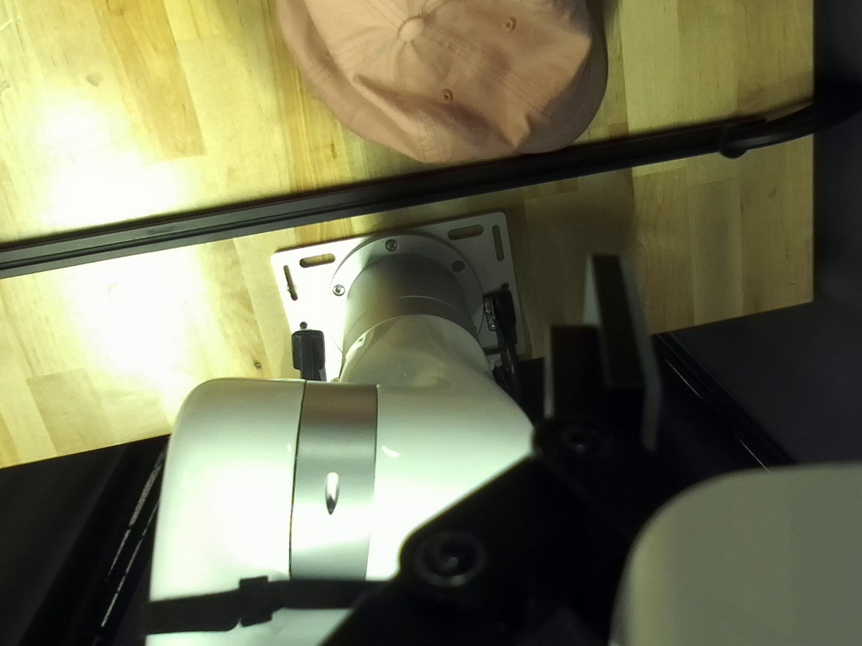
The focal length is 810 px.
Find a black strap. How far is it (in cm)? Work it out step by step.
Pixel: (199, 614)
Opposite edges: (145, 621), (363, 580)
Span in the image = sqrt((363 - 145)**2 + (621 - 580)**2) = 222 px
Real span ~ 9.6 cm
Distance = focal length * real span / span in the image = 810 * 9.6 / 222 = 35.0 cm
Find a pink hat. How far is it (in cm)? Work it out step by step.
Pixel: (429, 4)
Opposite edges: (282, 32), (594, 32)
Span in the image = 594 - 282 = 312 px
Real span ~ 18.7 cm
Distance = focal length * real span / span in the image = 810 * 18.7 / 312 = 48.5 cm
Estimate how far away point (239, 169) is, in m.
0.616
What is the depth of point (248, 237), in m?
0.635
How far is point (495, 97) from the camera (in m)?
0.523
